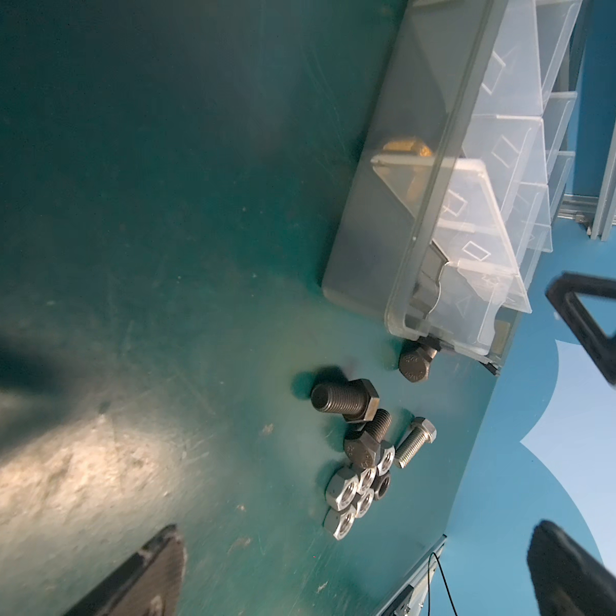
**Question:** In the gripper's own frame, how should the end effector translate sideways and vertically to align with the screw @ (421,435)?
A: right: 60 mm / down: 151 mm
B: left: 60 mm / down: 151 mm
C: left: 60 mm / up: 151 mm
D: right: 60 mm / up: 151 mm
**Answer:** A

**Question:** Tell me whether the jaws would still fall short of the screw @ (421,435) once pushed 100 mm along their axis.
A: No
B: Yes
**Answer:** B

